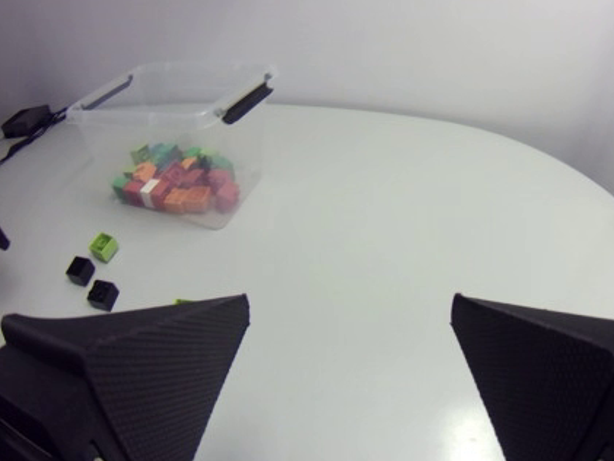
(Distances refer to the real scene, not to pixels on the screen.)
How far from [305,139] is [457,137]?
0.31m

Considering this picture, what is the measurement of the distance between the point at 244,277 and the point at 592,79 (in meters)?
0.83

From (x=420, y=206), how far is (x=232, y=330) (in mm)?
416

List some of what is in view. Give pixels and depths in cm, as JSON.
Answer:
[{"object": "container", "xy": [178, 118], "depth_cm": 30.0}]

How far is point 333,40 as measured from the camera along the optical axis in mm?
613

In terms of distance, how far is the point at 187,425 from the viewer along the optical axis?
6.8cm

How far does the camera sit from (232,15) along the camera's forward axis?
0.61 m

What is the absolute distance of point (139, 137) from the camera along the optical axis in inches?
13.98

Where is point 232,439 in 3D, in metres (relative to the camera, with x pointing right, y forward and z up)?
(-0.073, 0.251, -0.187)

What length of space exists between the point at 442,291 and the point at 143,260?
0.38 metres

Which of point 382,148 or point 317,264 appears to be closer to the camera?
point 317,264

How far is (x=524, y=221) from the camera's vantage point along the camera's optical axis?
1.405ft

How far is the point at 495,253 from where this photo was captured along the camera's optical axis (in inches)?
15.31

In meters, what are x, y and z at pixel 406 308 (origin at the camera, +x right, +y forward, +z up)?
(0.106, 0.342, -0.086)

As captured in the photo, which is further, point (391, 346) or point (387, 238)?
point (387, 238)

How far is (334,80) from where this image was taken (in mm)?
678

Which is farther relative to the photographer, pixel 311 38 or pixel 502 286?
pixel 311 38

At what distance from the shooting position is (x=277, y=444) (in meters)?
0.25
